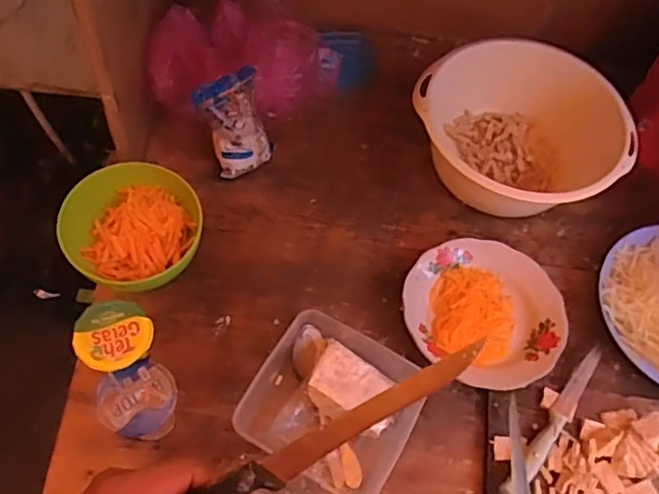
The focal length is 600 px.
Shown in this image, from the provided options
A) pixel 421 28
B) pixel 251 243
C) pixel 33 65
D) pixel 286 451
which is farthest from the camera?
pixel 33 65

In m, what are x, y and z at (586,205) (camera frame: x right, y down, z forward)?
(0.321, -0.048, 0.788)

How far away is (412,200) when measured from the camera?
771 mm

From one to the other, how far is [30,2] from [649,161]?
43.02 inches

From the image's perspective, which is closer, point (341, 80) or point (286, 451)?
point (286, 451)

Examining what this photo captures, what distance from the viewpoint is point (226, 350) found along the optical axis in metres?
0.647

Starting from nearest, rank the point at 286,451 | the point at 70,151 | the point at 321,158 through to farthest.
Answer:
1. the point at 286,451
2. the point at 321,158
3. the point at 70,151

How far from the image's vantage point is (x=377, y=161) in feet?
2.645

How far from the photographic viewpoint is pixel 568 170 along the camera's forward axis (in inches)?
31.59

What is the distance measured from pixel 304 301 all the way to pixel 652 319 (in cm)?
38.8

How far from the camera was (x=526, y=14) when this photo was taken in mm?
879

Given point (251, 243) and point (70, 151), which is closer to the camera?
point (251, 243)

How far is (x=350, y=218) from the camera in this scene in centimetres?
75.3

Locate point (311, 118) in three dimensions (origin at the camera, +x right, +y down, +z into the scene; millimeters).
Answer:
(-27, -173, 835)

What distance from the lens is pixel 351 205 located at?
76.2 cm

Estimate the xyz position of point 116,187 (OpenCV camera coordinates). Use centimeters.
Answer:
(-24.0, -6.6, 66.0)

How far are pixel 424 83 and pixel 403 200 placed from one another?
0.139m

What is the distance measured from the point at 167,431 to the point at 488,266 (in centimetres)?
41.2

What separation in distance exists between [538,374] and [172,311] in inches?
15.82

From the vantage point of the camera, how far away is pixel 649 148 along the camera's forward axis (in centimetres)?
80.3

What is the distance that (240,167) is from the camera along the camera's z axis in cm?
73.6

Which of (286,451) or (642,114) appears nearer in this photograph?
(286,451)

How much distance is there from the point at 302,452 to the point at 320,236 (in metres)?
0.447
